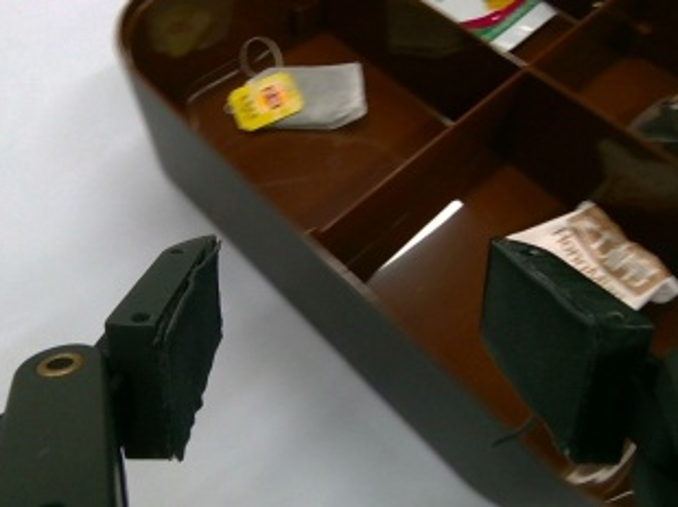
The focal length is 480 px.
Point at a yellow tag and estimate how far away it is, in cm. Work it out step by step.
Location: (263, 101)
Opposite edges: (235, 114), (295, 88)
Size in pixels = √((295 − 235)² + (114 − 88)²) = 65 px
Real size ≈ 3.2 cm
Depth = focal length × real size ÷ size in pixels = 480 × 3.2 ÷ 65 = 23.6 cm
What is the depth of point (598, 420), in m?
0.07
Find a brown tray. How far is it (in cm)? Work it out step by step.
Location: (493, 130)
Opposite edges: (447, 22), (447, 460)
Size in pixels = 460 − 22 = 438 px
Real size ≈ 17.6 cm
Depth = focal length × real size ÷ size in pixels = 480 × 17.6 ÷ 438 = 19.3 cm
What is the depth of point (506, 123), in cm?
21.1
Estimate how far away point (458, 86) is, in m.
0.22
